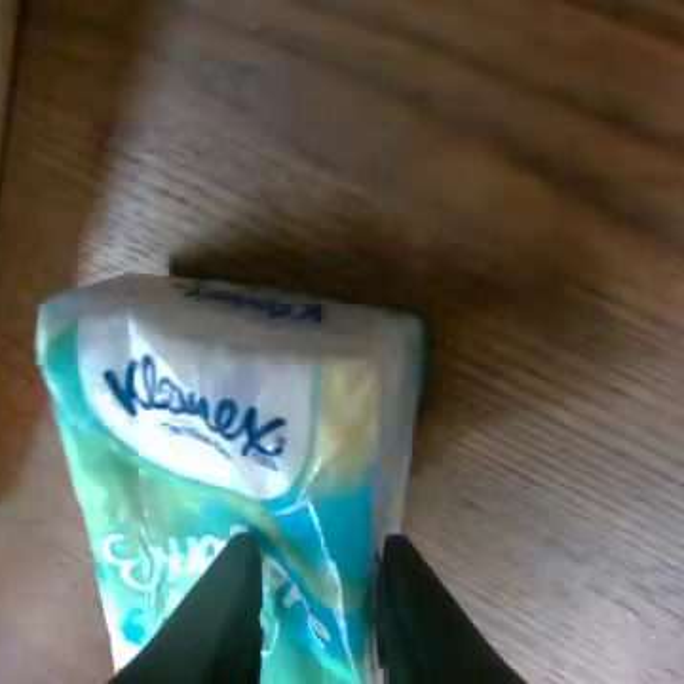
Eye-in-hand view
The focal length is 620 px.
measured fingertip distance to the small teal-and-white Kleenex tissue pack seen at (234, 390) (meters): 0.03
